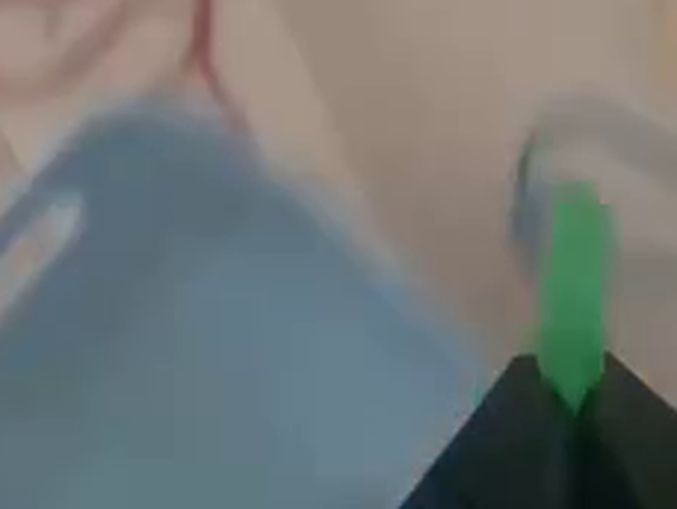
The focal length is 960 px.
How far is it from the bin at (137, 403) over to the point at (631, 25)? Answer in centimeters.
Answer: 18.6
What distance is the bin at (137, 403) from the camera at? Answer in centimeters.
Answer: 30.1
What is the depth value of the point at (187, 199)? Answer in centimeters.
Answer: 27.8
Estimate the true distance between the point at (187, 199) and the point at (169, 483). Answer in centimeters.
Answer: 8.7
